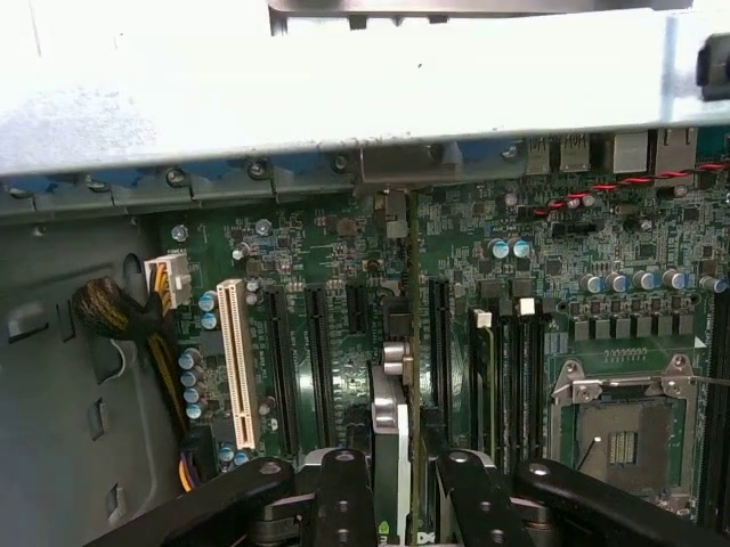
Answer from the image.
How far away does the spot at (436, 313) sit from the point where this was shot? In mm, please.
About 219 millimeters.
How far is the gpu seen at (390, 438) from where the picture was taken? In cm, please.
About 13.1 centimeters.
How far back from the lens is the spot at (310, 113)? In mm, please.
About 68 millimeters.
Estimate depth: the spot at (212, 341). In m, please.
About 0.225 meters.
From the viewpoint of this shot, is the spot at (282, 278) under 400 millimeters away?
Yes.
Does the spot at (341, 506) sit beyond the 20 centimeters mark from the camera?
No.
